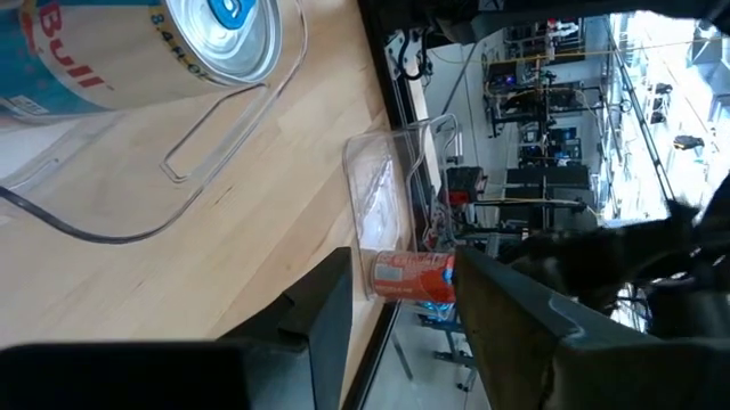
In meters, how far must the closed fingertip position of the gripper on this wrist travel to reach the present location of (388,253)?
0.421

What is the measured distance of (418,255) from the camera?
510mm

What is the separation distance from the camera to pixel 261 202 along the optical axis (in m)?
0.338

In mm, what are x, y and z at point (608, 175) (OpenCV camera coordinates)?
(2646, -320, 3965)

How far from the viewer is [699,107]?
361.7 centimetres

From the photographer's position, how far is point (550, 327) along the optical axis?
0.203 feet

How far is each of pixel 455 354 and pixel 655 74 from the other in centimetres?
348.9

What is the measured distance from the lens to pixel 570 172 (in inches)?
140.78

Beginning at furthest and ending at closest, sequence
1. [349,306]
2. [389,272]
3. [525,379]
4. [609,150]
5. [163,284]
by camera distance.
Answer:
[609,150], [389,272], [163,284], [349,306], [525,379]

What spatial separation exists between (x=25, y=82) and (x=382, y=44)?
448 millimetres

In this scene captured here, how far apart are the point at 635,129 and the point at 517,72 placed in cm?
136.2

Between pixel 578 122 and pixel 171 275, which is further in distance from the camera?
pixel 578 122

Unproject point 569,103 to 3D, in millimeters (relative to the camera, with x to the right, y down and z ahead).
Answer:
(2258, -1119, 4022)

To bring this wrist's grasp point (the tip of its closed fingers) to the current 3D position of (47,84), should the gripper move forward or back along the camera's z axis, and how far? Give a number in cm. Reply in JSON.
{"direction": "forward", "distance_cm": 3.5}

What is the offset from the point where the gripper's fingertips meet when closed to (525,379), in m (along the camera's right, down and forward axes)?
(0.019, 0.013, -0.042)

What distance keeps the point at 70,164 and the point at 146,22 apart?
13.6 cm

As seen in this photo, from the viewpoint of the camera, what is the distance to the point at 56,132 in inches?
7.76

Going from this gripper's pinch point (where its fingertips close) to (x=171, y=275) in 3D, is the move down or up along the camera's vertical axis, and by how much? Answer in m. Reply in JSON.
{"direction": "down", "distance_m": 0.030}

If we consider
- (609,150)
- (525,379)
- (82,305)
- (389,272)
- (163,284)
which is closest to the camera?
(525,379)

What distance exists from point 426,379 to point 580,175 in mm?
2361

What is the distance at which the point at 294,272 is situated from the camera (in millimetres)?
381

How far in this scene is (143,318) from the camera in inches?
9.45

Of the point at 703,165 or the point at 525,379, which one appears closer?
the point at 525,379

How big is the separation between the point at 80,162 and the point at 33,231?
4.3 centimetres

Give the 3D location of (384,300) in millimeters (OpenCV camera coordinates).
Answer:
(35, 146, 575)

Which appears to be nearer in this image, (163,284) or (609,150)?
(163,284)

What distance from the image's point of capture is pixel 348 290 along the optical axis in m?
0.093
